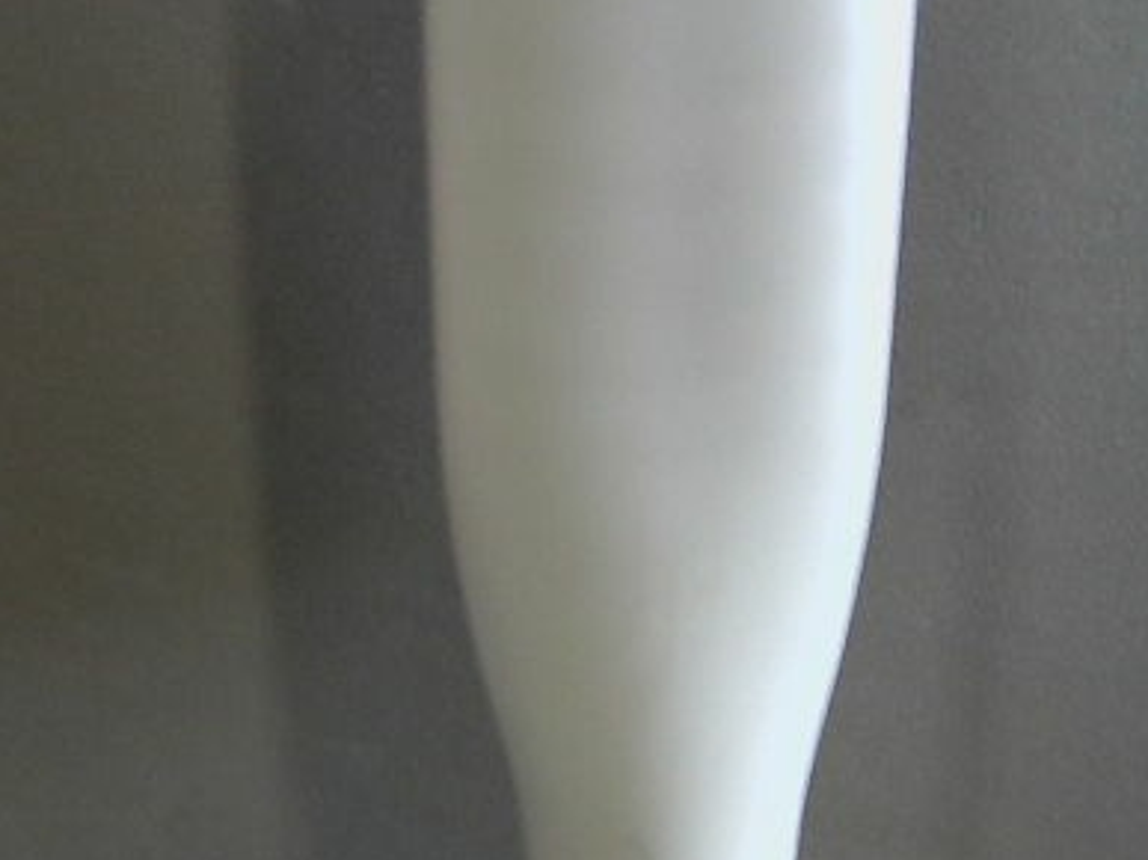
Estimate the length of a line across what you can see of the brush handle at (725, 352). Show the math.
Real size ≈ 4.1 cm
Edge pixels: (437, 352), (885, 352)
Size in the image = 885 − 437 = 448 px
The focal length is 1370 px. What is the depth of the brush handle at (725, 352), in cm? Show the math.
Distance from the camera = focal length × real size / size in the image = 1370 × 4.1 / 448 = 12.5 cm
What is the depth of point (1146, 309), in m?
0.19
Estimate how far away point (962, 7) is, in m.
0.18
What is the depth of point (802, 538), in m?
0.12
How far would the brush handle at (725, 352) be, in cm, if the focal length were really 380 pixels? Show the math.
Distance from the camera = focal length × real size / size in the image = 380 × 4.1 / 448 = 3.5 cm
